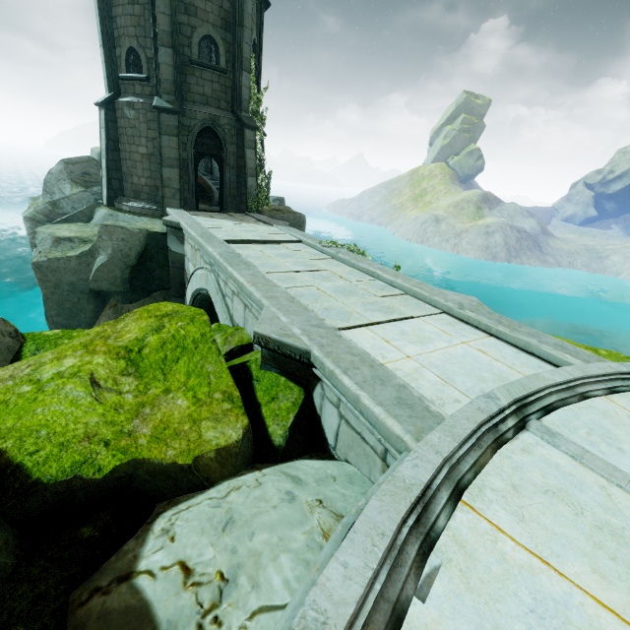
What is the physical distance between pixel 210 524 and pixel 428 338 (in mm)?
4042

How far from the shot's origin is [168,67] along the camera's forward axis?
12211 mm

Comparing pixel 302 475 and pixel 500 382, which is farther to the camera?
pixel 500 382

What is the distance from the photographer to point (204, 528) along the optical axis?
261 cm

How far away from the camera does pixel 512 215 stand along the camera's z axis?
1857 inches

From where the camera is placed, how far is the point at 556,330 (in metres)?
32.2

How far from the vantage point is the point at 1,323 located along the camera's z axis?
4.78 meters

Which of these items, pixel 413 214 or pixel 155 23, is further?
pixel 413 214

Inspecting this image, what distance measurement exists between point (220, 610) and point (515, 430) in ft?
9.75

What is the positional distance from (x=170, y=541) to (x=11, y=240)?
233 ft

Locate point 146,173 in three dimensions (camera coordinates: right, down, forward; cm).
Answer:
(-745, -623, 1390)

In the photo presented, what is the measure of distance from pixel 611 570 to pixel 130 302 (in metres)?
14.2

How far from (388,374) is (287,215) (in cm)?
1331

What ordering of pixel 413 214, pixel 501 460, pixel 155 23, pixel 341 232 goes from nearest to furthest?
pixel 501 460 → pixel 155 23 → pixel 413 214 → pixel 341 232

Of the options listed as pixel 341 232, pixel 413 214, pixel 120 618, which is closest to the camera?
pixel 120 618

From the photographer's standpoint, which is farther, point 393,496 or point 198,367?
point 198,367

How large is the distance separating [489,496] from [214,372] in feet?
10.7

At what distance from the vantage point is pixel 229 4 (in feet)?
41.7

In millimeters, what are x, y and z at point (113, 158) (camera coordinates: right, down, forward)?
(-9062, -7023, 14180)

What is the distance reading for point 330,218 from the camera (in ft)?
225

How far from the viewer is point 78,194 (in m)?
15.8

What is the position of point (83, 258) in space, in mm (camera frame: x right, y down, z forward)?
(-8860, -2163, 12039)

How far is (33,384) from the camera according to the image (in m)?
3.30
